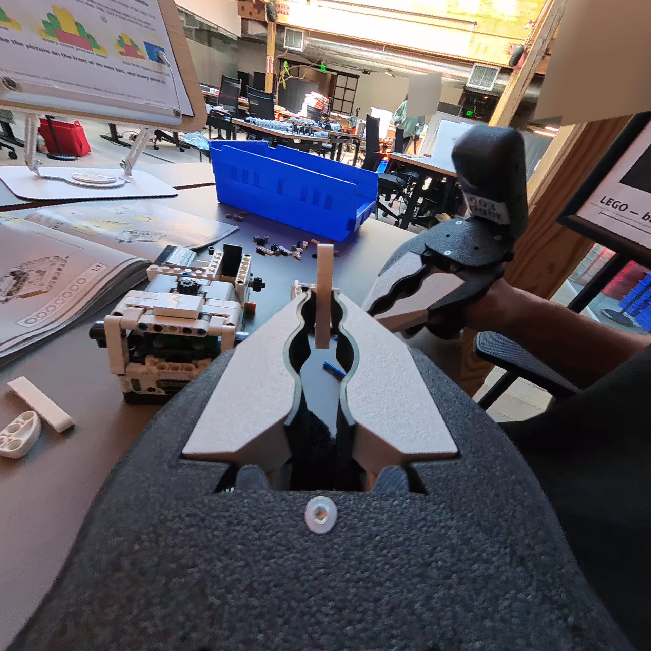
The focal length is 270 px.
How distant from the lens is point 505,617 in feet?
0.128

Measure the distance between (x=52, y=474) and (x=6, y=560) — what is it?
0.036 meters

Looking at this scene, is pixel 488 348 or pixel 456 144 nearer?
pixel 456 144

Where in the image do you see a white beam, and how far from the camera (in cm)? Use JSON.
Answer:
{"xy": [324, 281], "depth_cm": 13.7}

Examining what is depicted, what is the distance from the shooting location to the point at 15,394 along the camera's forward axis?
0.573 ft

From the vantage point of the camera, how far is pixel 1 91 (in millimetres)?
303

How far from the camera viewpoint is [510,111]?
3.930m

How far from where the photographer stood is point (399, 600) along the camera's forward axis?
0.133 ft

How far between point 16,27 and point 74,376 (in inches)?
17.17

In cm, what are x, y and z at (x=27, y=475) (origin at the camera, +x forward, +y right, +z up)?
(14.4, -15.7, -7.9)

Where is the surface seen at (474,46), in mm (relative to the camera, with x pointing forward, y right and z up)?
(4985, 2726, 5084)

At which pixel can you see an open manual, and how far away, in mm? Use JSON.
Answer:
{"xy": [70, 264], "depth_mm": 253}

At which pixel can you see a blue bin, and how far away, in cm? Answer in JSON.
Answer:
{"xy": [292, 197], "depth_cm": 48.5}

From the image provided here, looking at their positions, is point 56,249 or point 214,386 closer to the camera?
point 214,386

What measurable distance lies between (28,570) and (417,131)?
561.7 centimetres

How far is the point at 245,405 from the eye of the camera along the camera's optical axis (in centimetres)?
7.6

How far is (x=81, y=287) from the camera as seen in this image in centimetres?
24.1

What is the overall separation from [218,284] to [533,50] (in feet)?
18.404

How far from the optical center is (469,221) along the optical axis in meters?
0.259

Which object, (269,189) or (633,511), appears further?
(269,189)
